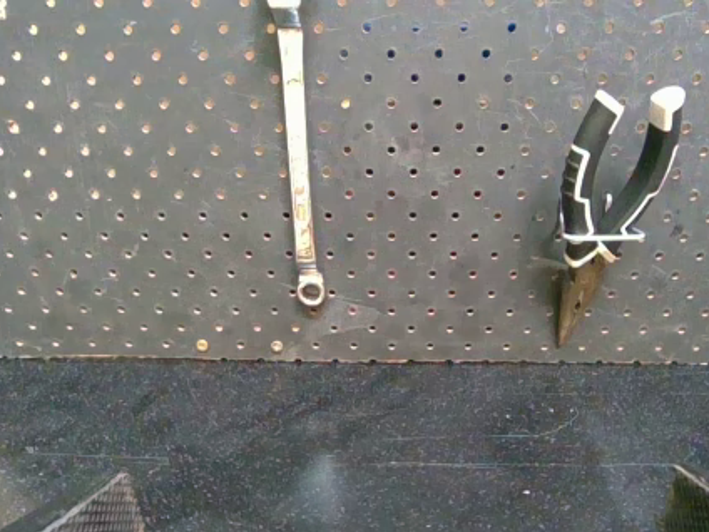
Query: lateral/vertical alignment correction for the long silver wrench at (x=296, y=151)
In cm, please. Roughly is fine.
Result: Slide 7 centimeters to the left and 1 centimeter up.
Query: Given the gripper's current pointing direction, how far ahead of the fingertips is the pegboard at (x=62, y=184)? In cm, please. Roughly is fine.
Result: Close to 25 centimeters.
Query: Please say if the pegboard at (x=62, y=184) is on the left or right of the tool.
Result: Left.
